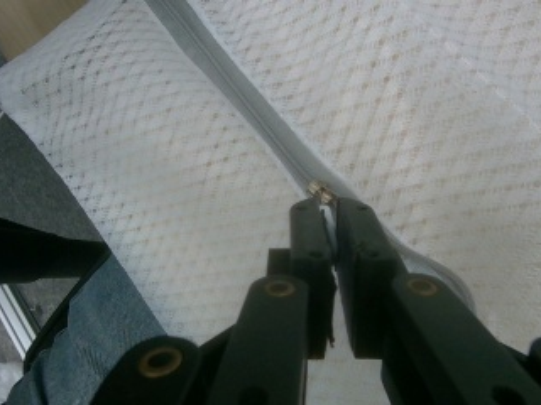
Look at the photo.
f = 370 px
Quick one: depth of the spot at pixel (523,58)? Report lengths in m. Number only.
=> 0.12
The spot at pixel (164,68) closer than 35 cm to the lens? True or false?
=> true
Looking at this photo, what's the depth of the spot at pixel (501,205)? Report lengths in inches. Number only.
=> 5
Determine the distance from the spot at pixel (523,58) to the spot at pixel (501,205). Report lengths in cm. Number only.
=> 5
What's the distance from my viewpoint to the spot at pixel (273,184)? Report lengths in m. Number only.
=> 0.15
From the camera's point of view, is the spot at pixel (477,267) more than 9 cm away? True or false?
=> true
